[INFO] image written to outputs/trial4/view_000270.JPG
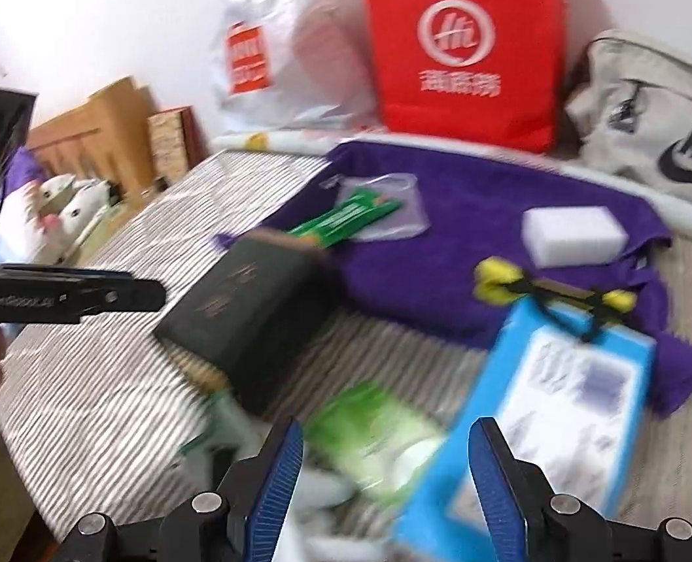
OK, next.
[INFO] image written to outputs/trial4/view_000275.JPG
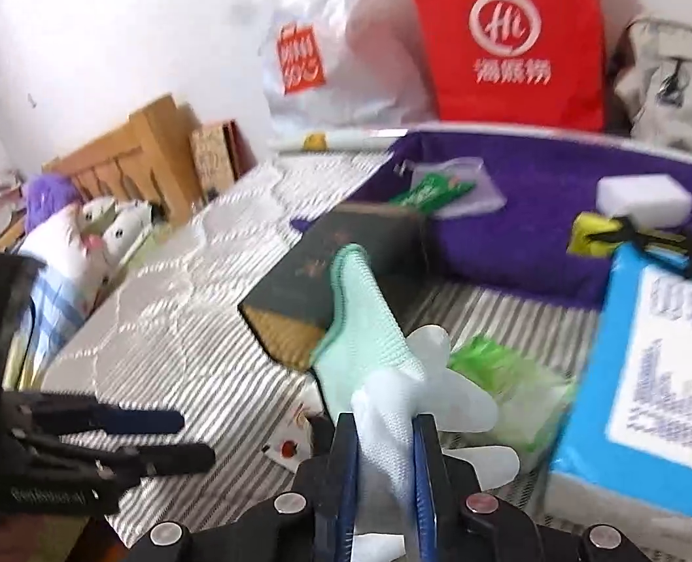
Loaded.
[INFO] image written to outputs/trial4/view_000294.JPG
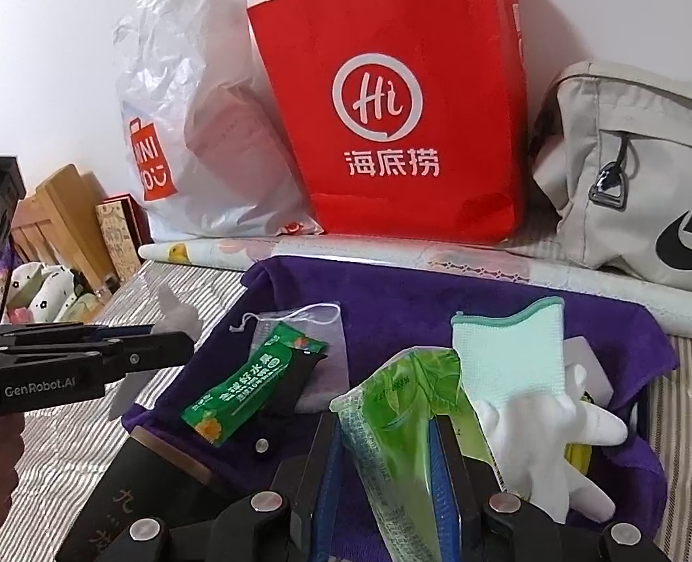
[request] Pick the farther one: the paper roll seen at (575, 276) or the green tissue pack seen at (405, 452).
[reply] The paper roll.
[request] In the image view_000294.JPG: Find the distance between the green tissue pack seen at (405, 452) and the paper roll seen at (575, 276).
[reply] Around 0.232 m.
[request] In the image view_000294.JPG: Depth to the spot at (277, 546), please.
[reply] Around 0.063 m.
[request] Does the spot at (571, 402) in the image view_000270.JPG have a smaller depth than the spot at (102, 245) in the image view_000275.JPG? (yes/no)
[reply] Yes.
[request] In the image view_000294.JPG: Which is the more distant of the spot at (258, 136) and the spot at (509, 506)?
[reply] The spot at (258, 136).
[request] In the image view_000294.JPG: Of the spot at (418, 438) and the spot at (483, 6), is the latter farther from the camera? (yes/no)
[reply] Yes.
